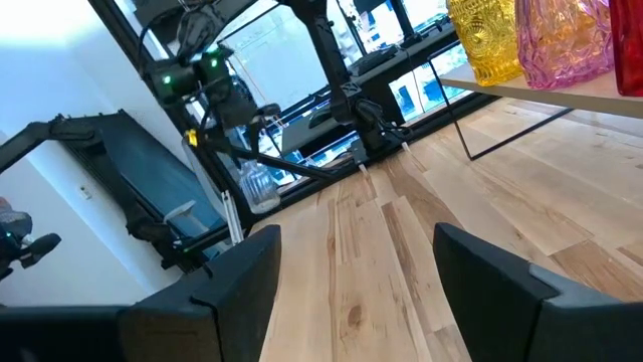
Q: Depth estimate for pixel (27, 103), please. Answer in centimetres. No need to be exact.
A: Roughly 267 cm.
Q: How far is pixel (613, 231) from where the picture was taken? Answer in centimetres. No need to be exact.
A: About 29 cm.
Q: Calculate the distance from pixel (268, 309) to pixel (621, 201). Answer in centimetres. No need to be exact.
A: Close to 37 cm.
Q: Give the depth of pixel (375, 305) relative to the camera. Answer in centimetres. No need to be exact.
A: Its depth is about 36 cm.
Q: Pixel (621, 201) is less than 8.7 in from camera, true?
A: No.
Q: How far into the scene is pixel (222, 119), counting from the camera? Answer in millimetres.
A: About 575 mm from the camera.
